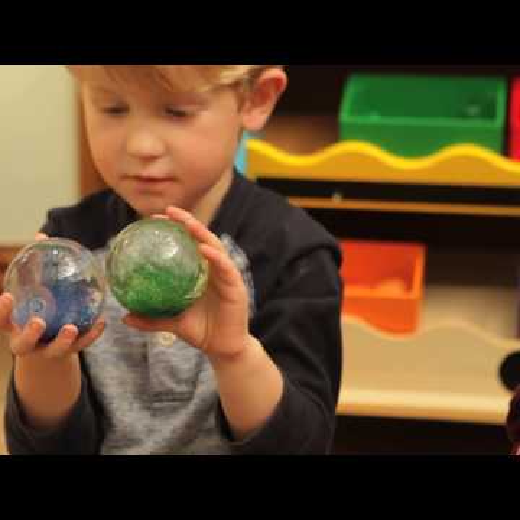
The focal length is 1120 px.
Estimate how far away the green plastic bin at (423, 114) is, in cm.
154.8
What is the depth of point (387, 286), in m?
1.463
